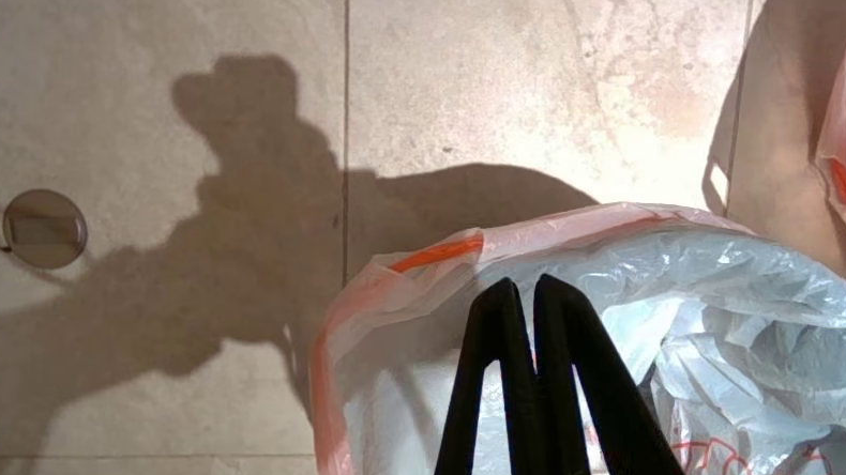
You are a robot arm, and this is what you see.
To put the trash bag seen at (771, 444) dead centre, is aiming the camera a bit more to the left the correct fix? no
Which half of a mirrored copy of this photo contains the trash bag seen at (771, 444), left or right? left
